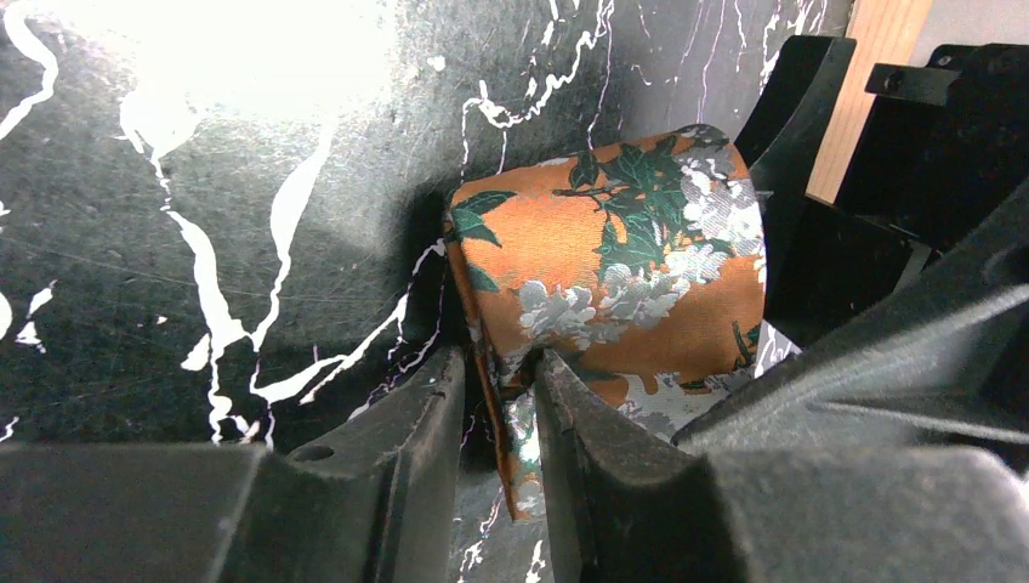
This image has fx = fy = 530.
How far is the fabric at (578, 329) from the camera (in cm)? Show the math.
Actual size ≈ 7.4 cm
Endpoints: (475, 354), (763, 286)
Size in the image = √((763 − 475)² + (354 − 286)²) = 296 px
Depth = focal length × actual size / size in the image = 530 × 7.4 / 296 = 13.2 cm
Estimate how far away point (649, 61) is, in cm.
17.7
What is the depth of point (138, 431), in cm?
10.3
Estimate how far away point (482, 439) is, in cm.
17.7
